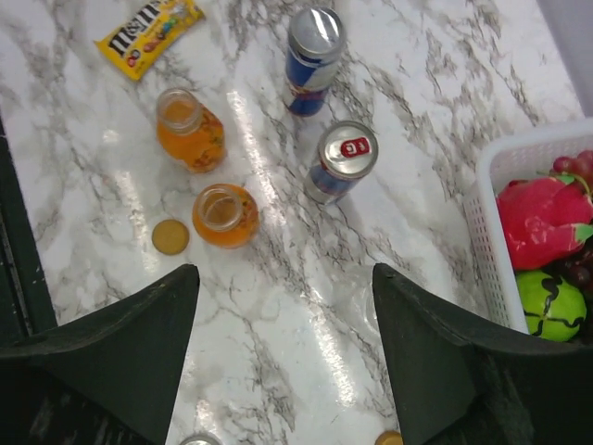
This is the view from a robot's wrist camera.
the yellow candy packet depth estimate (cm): 42.4
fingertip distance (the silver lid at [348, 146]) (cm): 18.9
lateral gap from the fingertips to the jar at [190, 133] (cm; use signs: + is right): -9.4
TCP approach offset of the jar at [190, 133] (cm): 20.4
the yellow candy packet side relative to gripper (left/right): left
